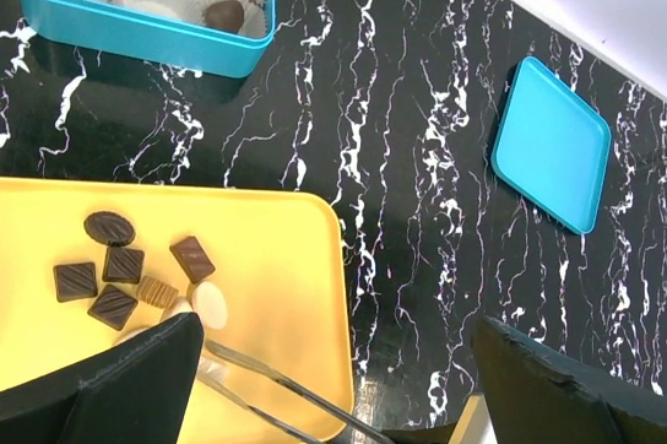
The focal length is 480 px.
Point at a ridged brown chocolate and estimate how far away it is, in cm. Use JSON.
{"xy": [110, 228], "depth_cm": 35.6}
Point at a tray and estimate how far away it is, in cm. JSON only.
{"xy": [271, 243], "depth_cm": 42.7}
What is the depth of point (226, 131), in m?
0.425
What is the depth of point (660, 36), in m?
0.693
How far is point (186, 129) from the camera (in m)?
0.409
